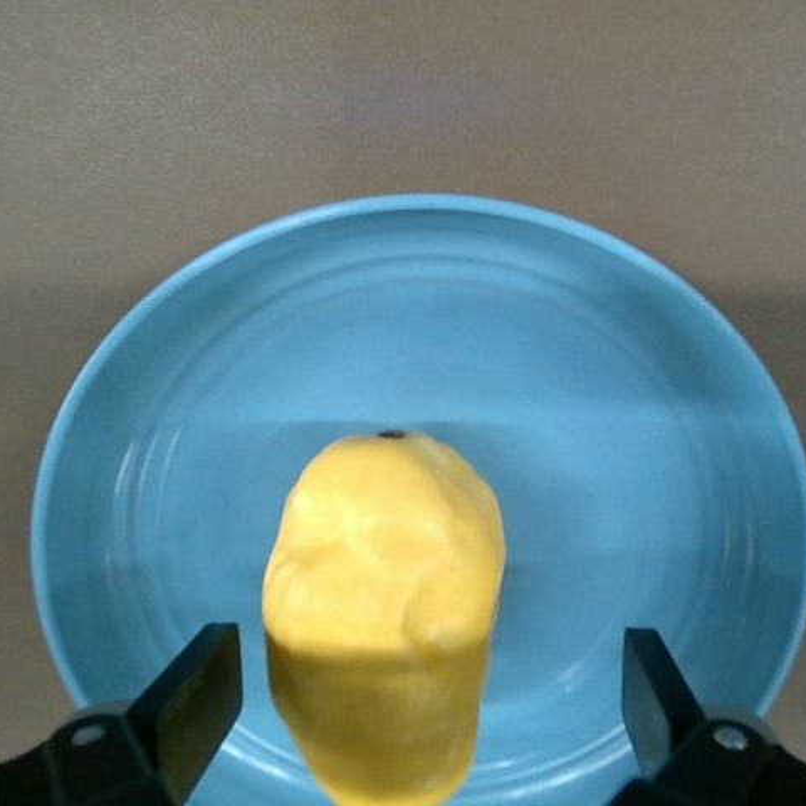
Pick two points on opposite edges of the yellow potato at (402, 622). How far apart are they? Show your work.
Actual size ≈ 4.8 cm
Edges: (262, 603), (490, 634)
Size in the image = √((490 - 262)² + (634 - 603)²) = 230 px
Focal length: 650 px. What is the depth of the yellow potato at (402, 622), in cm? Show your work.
Distance = focal length · actual size / size in the image = 650 · 4.8 / 230 = 13.6 cm
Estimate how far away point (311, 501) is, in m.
0.134
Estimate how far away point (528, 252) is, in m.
0.154
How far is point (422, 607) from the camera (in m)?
0.129
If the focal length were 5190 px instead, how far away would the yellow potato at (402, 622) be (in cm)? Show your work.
Distance = focal length · actual size / size in the image = 5190 · 4.8 / 230 = 108.3 cm
